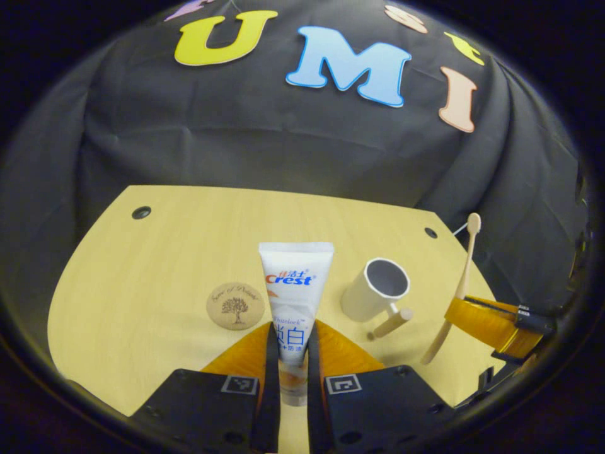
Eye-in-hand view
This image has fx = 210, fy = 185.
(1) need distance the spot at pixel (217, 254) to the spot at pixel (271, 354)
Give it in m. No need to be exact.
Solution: 0.37 m
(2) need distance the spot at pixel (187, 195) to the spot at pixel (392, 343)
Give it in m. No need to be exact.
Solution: 0.71 m
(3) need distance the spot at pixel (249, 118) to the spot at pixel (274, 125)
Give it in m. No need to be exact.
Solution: 0.09 m
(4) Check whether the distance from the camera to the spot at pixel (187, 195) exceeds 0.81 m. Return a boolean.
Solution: False
